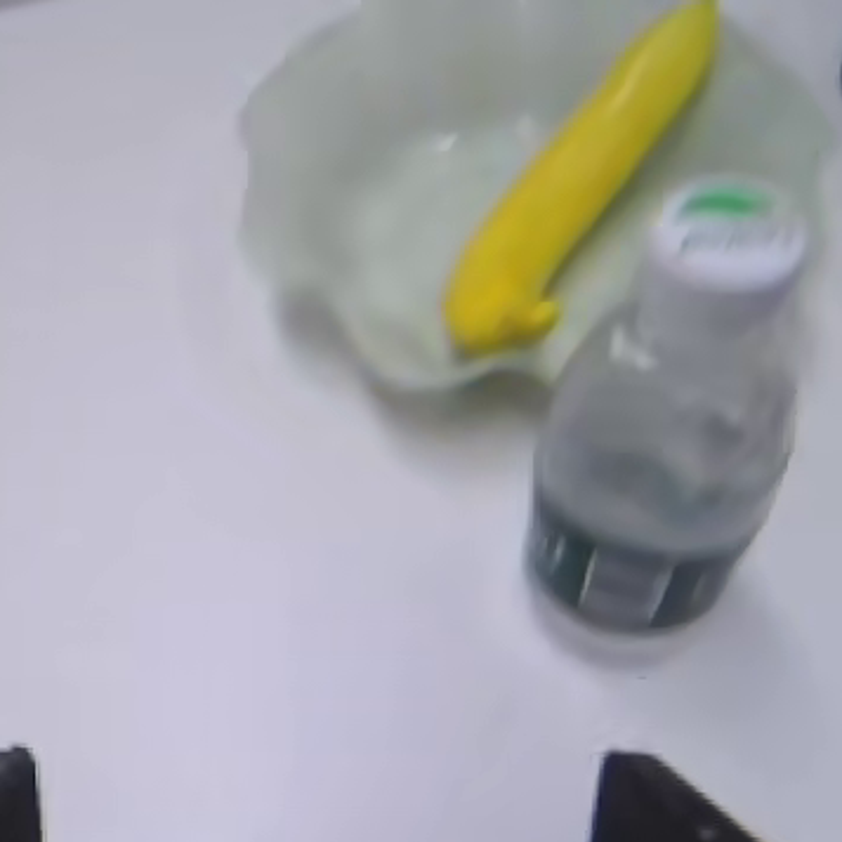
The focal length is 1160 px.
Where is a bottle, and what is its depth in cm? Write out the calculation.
Pixel: (671, 425)
Endpoints: (566, 369), (791, 441)
Span in the image = sqrt((791 - 566)^2 + (441 - 369)^2) = 236 px
True span ≈ 5.4 cm
Depth = focal length * true span / span in the image = 1160 * 5.4 / 236 = 26.5 cm
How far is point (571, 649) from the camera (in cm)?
36.7
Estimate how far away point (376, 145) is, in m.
0.47
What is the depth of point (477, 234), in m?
0.42
